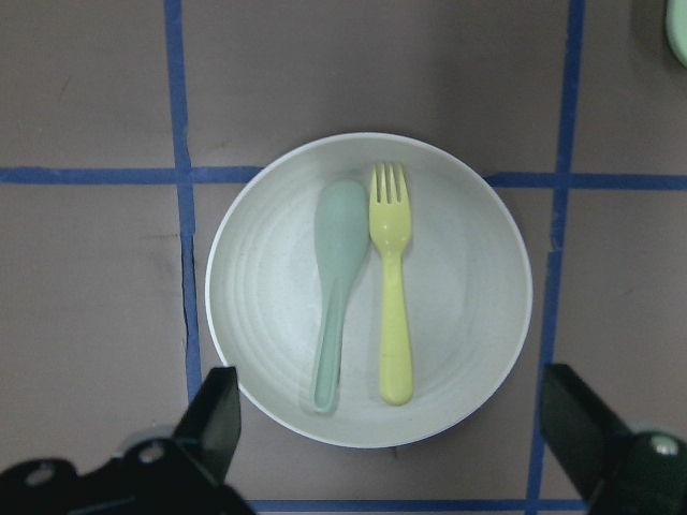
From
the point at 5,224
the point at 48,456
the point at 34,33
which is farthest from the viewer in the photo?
the point at 48,456

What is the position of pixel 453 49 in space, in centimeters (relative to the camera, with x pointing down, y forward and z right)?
(-12.6, 30.8, 6.2)

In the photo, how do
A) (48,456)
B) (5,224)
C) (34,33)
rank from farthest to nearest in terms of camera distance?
1. (48,456)
2. (5,224)
3. (34,33)

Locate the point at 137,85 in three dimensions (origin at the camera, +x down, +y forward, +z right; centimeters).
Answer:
(-10.5, 30.8, -13.2)

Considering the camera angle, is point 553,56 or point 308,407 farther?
point 308,407

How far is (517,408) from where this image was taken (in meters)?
0.36

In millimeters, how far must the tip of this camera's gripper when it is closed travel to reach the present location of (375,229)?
161

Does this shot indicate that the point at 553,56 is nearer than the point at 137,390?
Yes

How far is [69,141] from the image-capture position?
0.31 m

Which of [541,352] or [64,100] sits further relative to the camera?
[541,352]

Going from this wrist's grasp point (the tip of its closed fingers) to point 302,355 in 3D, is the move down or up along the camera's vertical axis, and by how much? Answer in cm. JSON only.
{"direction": "down", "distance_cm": 2.9}

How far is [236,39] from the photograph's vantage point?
0.30 m

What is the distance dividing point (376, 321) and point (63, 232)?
21.3cm

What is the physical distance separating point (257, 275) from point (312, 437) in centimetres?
11.1

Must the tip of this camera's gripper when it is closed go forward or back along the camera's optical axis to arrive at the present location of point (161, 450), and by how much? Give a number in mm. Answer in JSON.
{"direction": "back", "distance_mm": 59}

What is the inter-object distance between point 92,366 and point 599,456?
1.093 feet

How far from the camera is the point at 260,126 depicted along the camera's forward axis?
1.035 ft

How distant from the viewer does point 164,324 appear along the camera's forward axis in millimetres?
341

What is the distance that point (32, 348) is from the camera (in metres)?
0.34

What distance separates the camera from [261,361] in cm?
33.7

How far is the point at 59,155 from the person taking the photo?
31.5 centimetres

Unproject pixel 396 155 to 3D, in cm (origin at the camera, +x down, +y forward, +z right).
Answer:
(-6.1, 30.5, 2.7)

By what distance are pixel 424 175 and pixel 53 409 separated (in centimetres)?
30.2

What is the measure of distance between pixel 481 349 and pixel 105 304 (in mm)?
256

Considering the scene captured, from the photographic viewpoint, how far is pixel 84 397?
1.148 feet

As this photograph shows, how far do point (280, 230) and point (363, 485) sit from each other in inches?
7.84

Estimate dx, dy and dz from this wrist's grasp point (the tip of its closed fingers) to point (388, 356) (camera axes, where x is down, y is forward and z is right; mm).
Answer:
(28, 171, 12)
